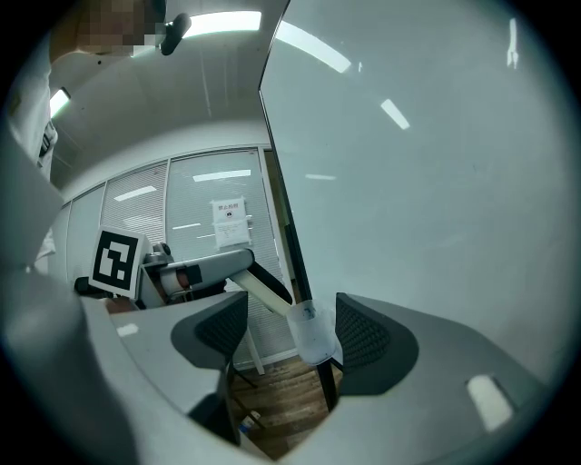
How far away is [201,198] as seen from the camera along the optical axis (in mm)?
1226

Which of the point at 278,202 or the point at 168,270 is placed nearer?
the point at 168,270

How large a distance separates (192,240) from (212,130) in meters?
1.378

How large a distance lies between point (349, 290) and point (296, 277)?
15.2 cm

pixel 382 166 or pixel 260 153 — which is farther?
pixel 260 153

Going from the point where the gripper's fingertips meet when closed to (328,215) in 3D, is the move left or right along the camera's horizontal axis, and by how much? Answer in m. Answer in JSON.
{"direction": "right", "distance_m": 0.060}

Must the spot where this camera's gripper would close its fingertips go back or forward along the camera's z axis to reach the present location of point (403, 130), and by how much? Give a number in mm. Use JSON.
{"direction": "back", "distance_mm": 30}

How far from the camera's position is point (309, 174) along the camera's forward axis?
0.706 ft

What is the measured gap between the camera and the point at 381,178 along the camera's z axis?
0.108 meters

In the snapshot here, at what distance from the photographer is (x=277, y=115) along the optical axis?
11.21 inches

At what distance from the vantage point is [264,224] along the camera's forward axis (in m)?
1.350

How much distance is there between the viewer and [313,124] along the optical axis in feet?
0.577

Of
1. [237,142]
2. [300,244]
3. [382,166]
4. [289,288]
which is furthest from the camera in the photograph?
[237,142]

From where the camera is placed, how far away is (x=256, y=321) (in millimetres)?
1138

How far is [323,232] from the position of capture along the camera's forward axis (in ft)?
0.681

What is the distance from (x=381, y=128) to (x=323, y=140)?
8.8 centimetres

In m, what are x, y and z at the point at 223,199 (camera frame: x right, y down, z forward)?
(-0.675, -0.311, 1.283)

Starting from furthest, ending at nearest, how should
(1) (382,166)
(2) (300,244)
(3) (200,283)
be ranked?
(2) (300,244)
(3) (200,283)
(1) (382,166)

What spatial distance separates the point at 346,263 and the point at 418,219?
0.342 feet

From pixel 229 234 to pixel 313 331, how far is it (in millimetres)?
1220

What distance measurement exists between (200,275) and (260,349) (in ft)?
4.862

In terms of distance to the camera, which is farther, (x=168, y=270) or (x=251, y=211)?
(x=251, y=211)

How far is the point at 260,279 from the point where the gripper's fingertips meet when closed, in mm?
89

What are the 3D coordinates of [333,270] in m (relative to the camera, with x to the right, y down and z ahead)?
(0.064, 0.060, 0.197)

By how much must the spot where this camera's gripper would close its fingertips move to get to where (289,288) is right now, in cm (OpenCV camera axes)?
(-1.0, 50.8, 115.7)

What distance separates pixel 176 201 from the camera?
115.2 cm

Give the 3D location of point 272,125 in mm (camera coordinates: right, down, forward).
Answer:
(-49, -286, 321)
